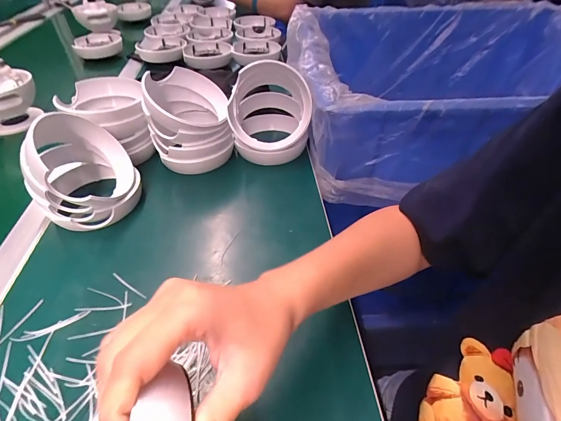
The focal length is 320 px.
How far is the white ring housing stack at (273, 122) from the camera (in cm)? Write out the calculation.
Edges: (270, 60), (270, 165)
Real span ≈ 15.6 cm
Span in pixels = 165 - 60 = 105 px
Depth = focal length × real span / span in pixels = 320 × 15.6 / 105 = 47.5 cm
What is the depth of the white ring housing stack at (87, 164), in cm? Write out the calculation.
Edges: (21, 172), (140, 173)
Real span ≈ 14.2 cm
Span in pixels = √((140 - 21)² + (173 - 172)²) = 119 px
Depth = focal length × real span / span in pixels = 320 × 14.2 / 119 = 38.2 cm
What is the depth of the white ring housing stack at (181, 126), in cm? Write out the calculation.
Edges: (187, 68), (187, 174)
Real span ≈ 15.3 cm
Span in pixels = 174 - 68 = 106 px
Depth = focal length × real span / span in pixels = 320 × 15.3 / 106 = 46.2 cm
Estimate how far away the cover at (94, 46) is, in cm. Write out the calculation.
Edges: (72, 49), (122, 41)
Real span ≈ 13.1 cm
Span in pixels = √((122 - 72)² + (49 - 41)²) = 51 px
Depth = focal length × real span / span in pixels = 320 × 13.1 / 51 = 82.2 cm
